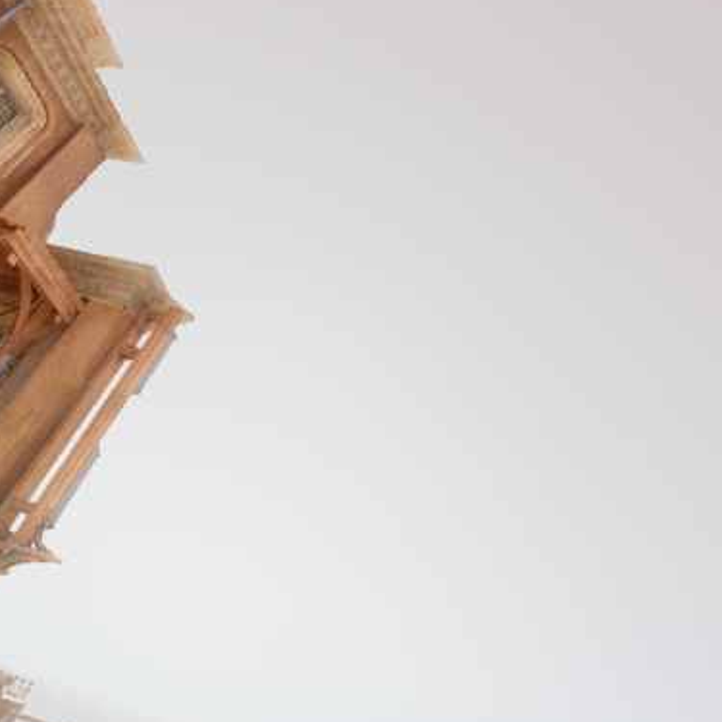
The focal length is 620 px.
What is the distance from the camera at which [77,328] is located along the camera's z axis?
35.1ft

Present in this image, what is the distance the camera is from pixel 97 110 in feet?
44.7

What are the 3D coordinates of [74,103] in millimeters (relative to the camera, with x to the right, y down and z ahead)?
(-5699, -5188, 13241)

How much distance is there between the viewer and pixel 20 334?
10300mm

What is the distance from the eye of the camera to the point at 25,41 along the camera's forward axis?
39.9 ft

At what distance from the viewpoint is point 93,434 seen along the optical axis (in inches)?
374

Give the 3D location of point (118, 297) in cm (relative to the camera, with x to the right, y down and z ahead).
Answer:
(-404, -105, 1095)

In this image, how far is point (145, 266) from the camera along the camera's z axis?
1069 centimetres

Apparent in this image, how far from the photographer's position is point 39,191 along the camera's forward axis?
12.7 m

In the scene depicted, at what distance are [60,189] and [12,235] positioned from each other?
13.2 ft

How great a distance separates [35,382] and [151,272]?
2.46 m

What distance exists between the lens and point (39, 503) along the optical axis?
8853 mm

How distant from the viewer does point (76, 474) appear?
9215 mm

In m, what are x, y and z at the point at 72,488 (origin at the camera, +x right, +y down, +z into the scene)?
(-4.08, 1.85, 9.23)
